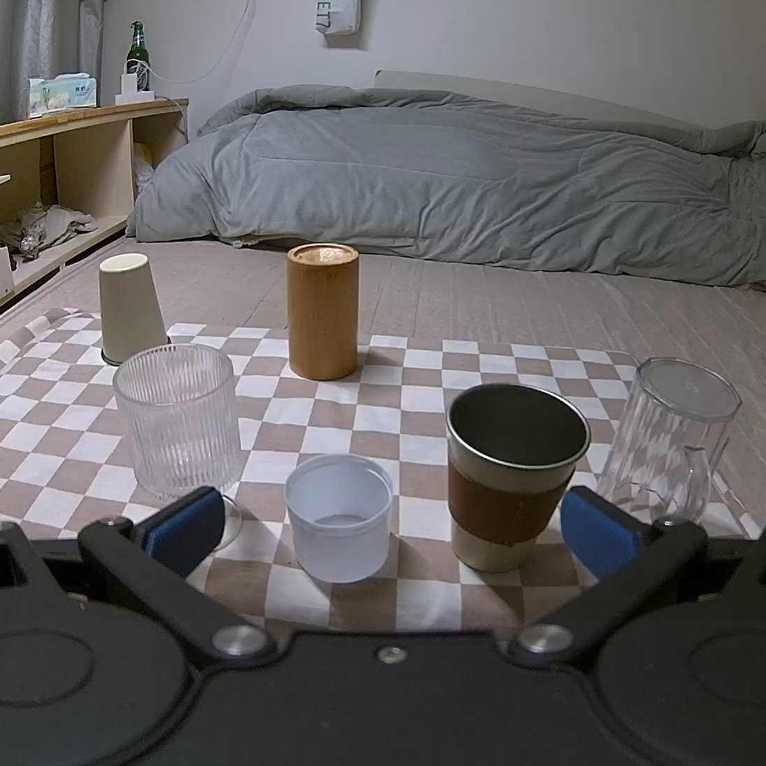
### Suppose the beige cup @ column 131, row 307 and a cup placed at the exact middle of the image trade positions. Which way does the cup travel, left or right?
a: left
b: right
a

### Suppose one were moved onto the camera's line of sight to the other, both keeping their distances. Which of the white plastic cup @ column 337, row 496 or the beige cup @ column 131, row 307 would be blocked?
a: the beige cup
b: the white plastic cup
a

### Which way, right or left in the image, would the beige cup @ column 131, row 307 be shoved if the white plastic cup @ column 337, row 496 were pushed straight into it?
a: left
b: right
a

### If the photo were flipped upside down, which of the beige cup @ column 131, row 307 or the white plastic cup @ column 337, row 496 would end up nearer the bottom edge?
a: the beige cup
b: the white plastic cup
a

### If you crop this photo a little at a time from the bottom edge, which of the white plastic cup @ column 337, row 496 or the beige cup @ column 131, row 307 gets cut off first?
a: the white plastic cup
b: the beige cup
a

